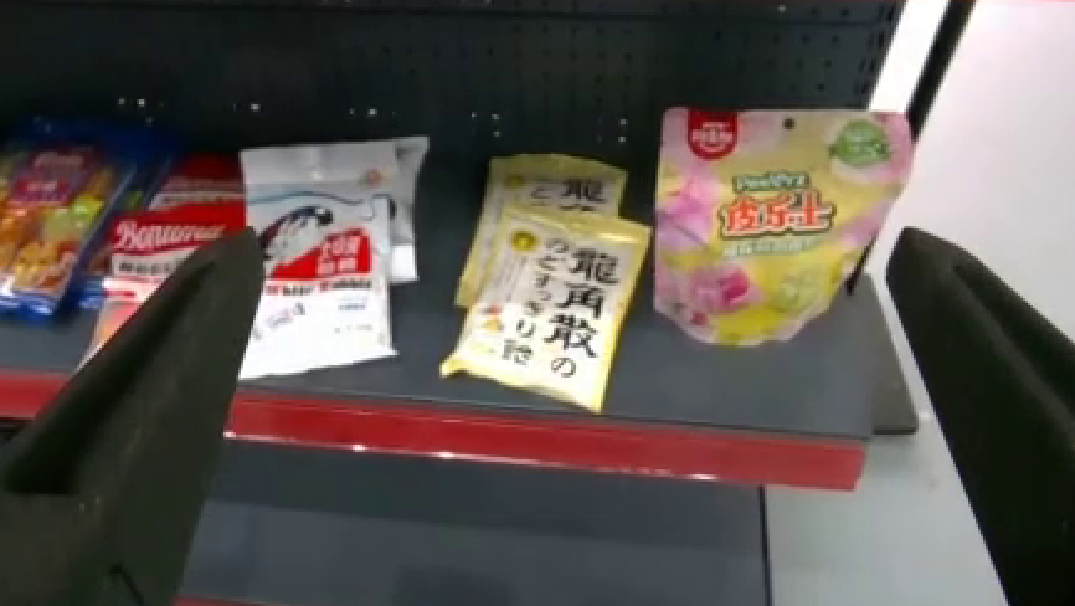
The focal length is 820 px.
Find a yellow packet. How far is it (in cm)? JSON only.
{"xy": [547, 314], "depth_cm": 66.0}
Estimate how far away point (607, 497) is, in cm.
103.1
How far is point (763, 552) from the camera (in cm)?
99.4
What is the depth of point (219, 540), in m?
1.009
